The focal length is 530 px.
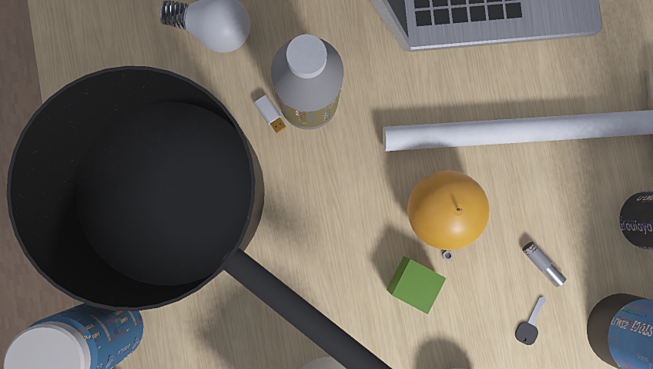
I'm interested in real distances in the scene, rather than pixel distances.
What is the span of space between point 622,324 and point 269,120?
0.39 m

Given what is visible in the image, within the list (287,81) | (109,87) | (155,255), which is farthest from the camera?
(155,255)

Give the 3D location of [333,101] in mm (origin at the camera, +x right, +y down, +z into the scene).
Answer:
(6, -73, 460)

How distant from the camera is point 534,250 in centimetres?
53.4

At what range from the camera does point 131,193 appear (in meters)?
0.54

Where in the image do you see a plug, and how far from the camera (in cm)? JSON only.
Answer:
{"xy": [269, 113], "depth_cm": 54.1}

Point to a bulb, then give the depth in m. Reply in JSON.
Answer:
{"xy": [209, 21], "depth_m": 0.500}

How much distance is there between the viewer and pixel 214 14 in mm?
499

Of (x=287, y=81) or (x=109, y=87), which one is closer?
(x=287, y=81)

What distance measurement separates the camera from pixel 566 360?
54.3 centimetres

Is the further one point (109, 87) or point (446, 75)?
point (446, 75)

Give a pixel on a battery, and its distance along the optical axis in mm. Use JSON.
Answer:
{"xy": [544, 264], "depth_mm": 534}

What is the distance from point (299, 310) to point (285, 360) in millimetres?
148

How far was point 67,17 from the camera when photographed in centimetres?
55.1

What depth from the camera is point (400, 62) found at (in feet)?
1.83

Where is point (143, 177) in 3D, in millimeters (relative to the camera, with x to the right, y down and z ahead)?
(-187, -7, 539)

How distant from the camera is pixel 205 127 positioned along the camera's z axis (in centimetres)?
54.4

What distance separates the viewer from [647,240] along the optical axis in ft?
1.68

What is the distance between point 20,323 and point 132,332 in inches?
38.47

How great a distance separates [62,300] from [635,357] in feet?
4.04

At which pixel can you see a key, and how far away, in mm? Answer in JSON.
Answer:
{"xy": [530, 326], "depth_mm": 540}
